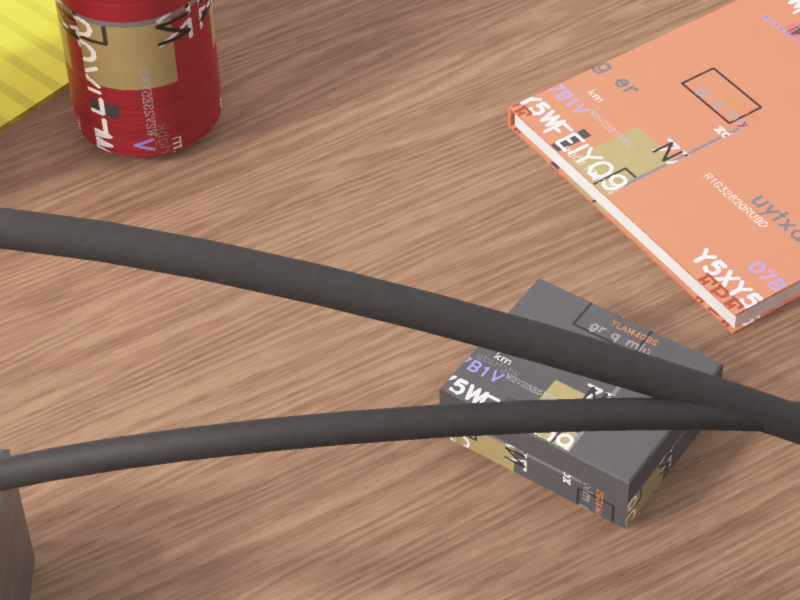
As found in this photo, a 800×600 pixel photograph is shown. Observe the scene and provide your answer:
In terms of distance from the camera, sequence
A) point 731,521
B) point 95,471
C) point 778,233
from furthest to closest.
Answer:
point 778,233 > point 731,521 > point 95,471

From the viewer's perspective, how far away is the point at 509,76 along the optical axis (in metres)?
0.985

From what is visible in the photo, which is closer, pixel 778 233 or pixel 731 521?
pixel 731 521

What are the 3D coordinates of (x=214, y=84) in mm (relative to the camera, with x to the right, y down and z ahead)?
(-82, -95, 945)

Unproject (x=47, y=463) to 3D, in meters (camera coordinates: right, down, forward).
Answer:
(-0.105, 0.049, 0.635)

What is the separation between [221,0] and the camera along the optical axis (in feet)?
3.374

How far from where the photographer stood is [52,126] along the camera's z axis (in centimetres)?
96.7

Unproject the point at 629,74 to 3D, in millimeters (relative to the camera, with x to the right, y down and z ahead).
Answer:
(104, -102, 967)

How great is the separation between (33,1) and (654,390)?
1.615 ft

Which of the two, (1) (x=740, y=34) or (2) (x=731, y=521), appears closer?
(2) (x=731, y=521)

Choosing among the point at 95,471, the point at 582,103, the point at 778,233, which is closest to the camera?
the point at 95,471

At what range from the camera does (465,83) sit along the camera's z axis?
0.983 meters

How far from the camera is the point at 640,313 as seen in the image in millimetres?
880

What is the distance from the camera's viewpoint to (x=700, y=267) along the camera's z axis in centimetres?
88.1

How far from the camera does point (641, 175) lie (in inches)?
36.24

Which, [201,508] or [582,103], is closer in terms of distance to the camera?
[201,508]

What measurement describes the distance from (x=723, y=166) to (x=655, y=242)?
0.056 meters

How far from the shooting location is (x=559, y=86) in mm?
962

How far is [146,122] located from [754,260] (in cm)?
26.8

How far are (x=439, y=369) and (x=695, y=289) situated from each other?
0.375 ft

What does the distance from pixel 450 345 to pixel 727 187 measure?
0.473 ft

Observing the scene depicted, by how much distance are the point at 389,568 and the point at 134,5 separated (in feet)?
0.859

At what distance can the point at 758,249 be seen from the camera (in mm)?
888
